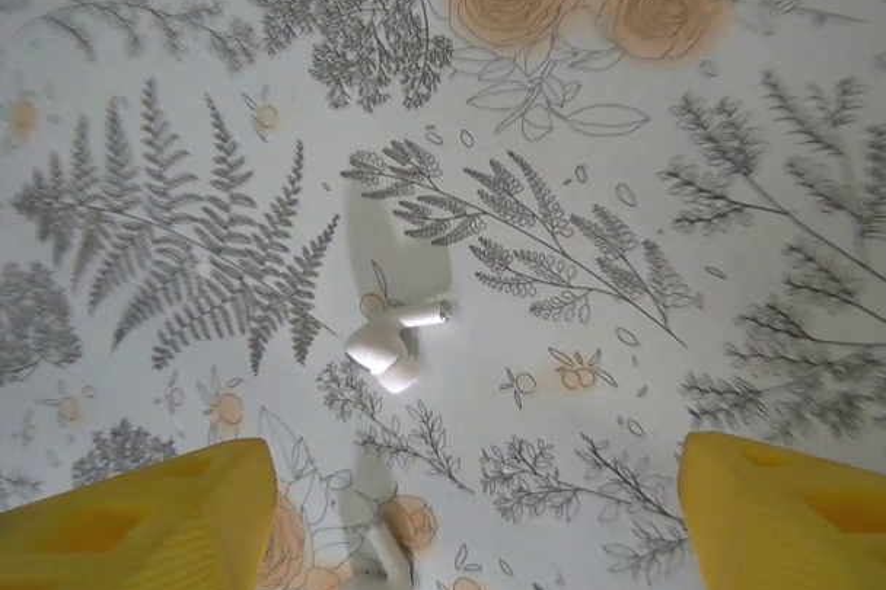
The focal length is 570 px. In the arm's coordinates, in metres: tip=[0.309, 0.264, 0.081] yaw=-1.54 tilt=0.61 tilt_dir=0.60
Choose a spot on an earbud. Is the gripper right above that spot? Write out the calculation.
Earbud: pixel (376, 345)
Going straight down, the gripper lands at: (561, 392)
Gap right in the image ≈ -0.050 m
Gap up in the image ≈ 0.013 m
Image right, in the arm's axes = (cos(yaw), sin(yaw)) = (cos(-1.54), sin(-1.54)) = (0.031, -1.000)
Image up, in the arm's axes = (-sin(yaw), cos(yaw)) = (1.000, 0.031)
Move = gap right × image right + gap up × image up = -0.050 × (0.031, -1.000) + 0.013 × (1.000, 0.031) = (0.011, 0.050) m
Goal = tip + move = (0.309, 0.264) + (0.011, 0.050) = (0.320, 0.314) m
Length of the move = √(0.011² + 0.050²) = 0.051 m
Lined up (within 0.02 m)? 0.051 ≥ 0.02, so no
